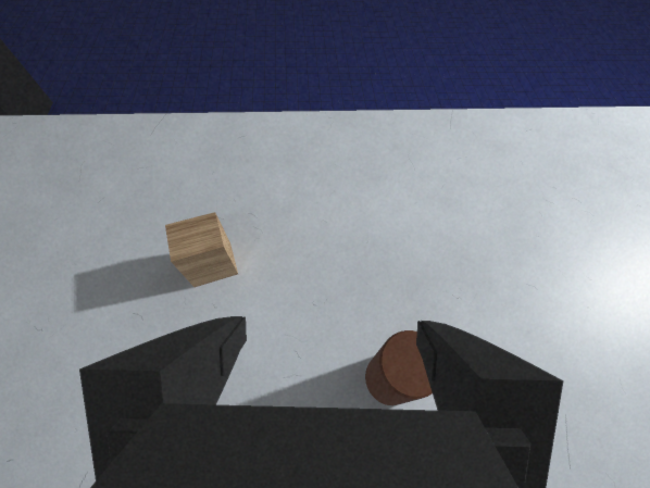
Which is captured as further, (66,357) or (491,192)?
(491,192)

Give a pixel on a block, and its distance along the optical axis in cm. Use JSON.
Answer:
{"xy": [201, 249], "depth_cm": 28.3}

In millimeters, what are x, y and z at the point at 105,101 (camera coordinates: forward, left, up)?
(1700, 1073, 701)

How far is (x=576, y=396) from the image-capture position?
11.08 inches

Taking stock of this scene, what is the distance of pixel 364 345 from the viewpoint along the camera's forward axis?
0.991 feet

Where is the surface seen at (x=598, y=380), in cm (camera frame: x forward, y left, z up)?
(28.8, -25.1, -12.5)

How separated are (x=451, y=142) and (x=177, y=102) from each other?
65.63 inches

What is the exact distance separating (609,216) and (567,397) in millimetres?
230

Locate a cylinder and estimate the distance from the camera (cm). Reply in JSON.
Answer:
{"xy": [398, 371], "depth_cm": 21.5}

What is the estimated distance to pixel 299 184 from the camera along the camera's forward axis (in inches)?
15.41

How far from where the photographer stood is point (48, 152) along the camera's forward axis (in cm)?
40.7

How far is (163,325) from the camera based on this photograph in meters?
0.310

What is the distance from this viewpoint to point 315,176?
0.397 meters

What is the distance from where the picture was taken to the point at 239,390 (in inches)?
11.15

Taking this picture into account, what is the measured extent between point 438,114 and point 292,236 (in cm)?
27.7

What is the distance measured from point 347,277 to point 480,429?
0.266 m

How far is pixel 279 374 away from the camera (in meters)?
0.290
